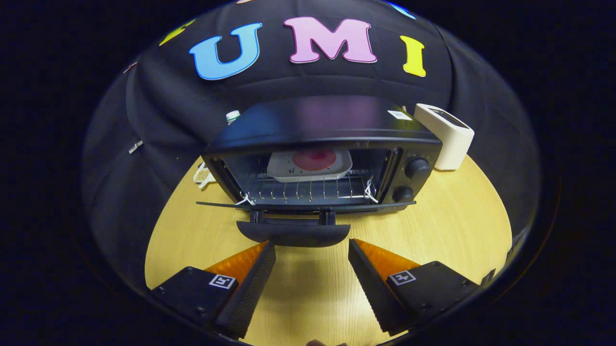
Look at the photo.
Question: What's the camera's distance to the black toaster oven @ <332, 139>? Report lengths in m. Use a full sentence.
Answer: The black toaster oven @ <332, 139> has a depth from the camera of 0.150 m.

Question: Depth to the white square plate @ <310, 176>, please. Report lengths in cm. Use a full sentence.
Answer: Measured from the camera, the white square plate @ <310, 176> is 26.7 cm away.

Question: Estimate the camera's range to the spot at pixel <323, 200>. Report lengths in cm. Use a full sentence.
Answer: In this image, the depth of the spot at pixel <323, 200> is roughly 24.9 cm.

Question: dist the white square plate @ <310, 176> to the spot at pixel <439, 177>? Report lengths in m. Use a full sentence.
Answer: The estimated distance from the spot at pixel <439, 177> to the white square plate @ <310, 176> is 0.356 m.

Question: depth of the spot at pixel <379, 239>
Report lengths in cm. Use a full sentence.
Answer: Relative to the camera, the spot at pixel <379, 239> sits at a depth of 25.2 cm.

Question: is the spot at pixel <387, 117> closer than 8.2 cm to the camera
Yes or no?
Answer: no

